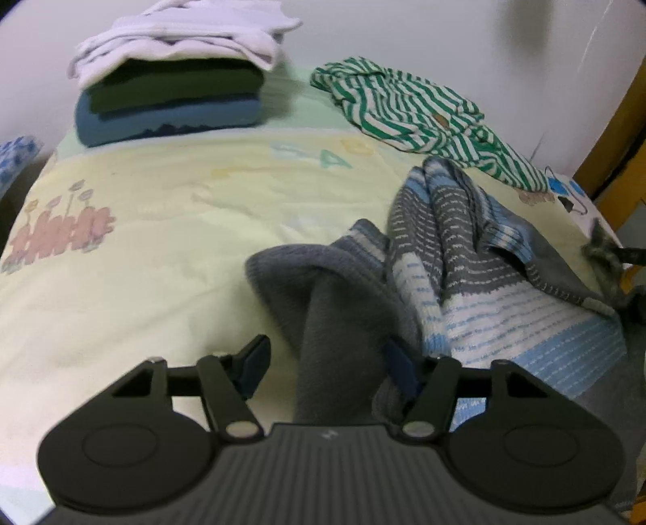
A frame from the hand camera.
Could you figure out which of the green striped shirt near (424, 108) and the surface at (540, 114) is farther away? It may not be in the frame, in which case answer 'skip'.
My answer is the surface at (540, 114).
Find a bed. Give the pixel, then the depth in cm. It may not be in the frame, in which case answer 'skip'.
(161, 225), 20.6 cm
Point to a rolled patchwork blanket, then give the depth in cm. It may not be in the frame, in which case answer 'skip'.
skip
Find the grey sweater. Give the pixel, then the depth in cm. It may not be in the frame, in which case answer 'skip'.
(504, 282), 24.4 cm
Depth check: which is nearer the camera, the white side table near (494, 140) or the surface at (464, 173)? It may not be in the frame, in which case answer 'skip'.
skip
